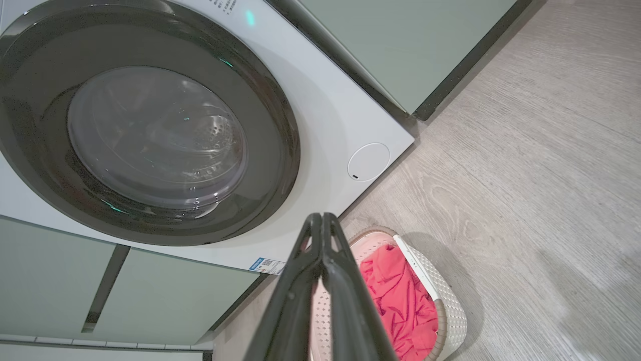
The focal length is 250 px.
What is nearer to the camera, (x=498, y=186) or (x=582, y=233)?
(x=582, y=233)

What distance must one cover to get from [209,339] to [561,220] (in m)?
1.280

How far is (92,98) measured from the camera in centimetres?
38.9

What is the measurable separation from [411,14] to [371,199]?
0.433m

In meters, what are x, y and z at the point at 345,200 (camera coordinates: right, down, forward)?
(0.075, 0.061, 0.682)

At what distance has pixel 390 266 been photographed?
45.2 cm

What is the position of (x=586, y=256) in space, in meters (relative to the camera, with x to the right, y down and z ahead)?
(0.379, 0.110, 0.327)

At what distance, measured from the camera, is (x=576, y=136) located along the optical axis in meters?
0.389

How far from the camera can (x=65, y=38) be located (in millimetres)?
306

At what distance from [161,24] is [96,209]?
0.395 m

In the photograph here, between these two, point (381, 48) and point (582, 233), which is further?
point (381, 48)

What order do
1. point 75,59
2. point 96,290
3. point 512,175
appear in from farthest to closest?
point 96,290 → point 512,175 → point 75,59

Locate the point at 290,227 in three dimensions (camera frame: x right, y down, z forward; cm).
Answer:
(-7.9, 13.6, 68.9)

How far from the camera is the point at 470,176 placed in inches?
19.76

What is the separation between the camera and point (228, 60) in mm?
369

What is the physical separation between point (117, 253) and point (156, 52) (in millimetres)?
527

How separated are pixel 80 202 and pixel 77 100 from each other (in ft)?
0.683

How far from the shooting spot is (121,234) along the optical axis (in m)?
0.524

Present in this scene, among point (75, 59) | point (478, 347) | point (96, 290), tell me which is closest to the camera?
point (75, 59)

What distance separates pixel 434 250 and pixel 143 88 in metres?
0.619

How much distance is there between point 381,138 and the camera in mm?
579

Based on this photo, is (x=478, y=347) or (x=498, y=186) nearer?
(x=478, y=347)

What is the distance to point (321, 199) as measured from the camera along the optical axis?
0.649 metres
